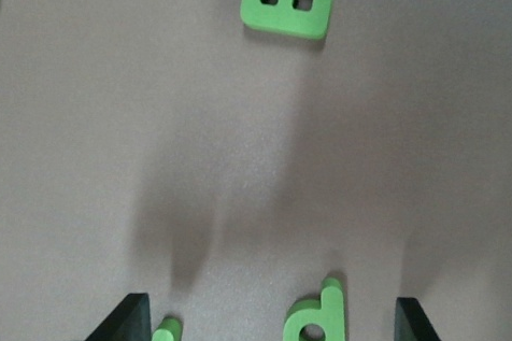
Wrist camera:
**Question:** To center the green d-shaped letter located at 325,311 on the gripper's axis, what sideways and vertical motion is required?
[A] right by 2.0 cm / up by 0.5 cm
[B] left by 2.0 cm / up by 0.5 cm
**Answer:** [A]

